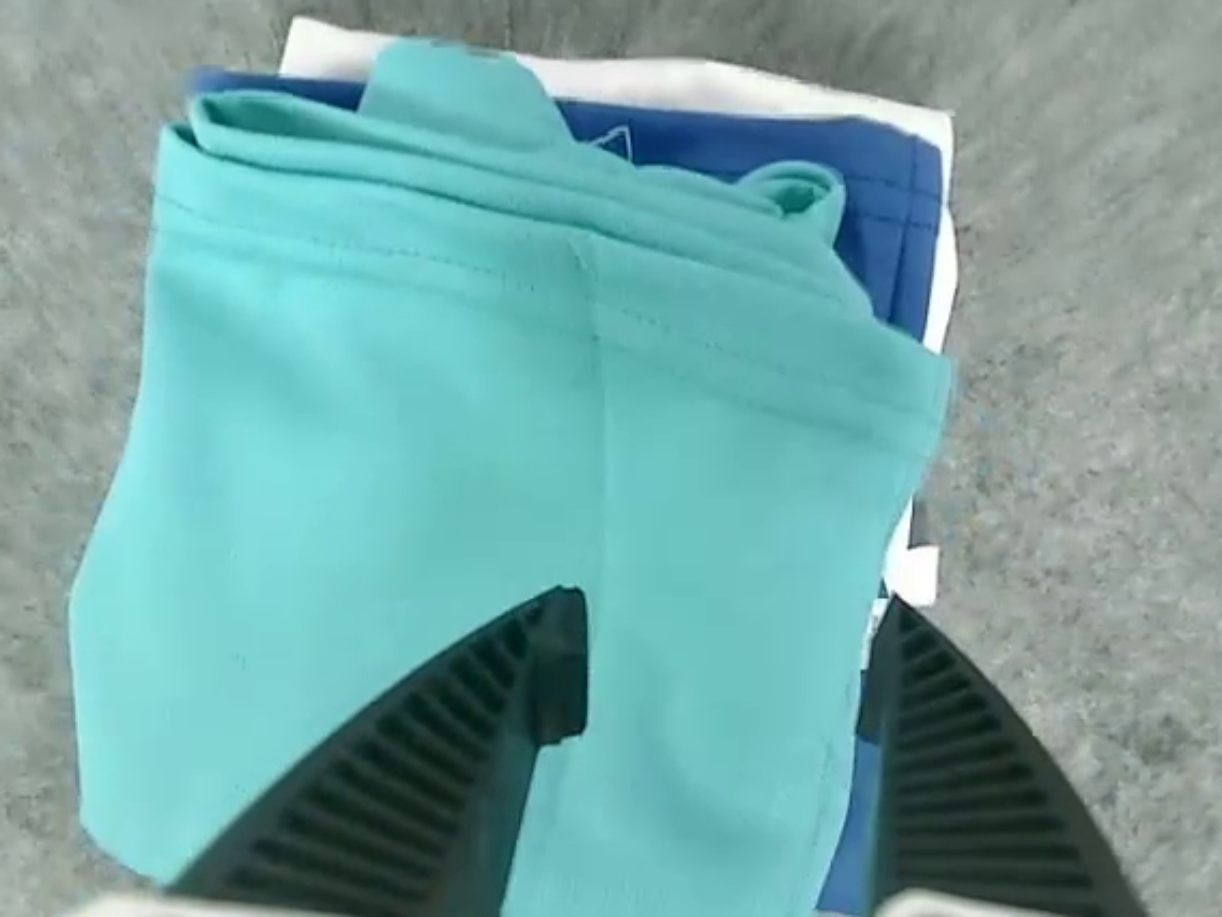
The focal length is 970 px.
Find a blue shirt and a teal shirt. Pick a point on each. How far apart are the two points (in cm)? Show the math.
Blue shirt: at (896, 203), depth ≈ 18.1 cm
Teal shirt: at (489, 504), depth ≈ 17.1 cm
Gap across the image ≈ 9.3 cm
Depth gap = 18.1 - 17.1 = 1.0 cm
Total distance = √(gap across the image² + depth gap²) = √(9.3² + 1.0²) = 9.4 cm
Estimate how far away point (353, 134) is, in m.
0.16
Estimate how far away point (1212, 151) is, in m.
0.23
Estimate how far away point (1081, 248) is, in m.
0.23
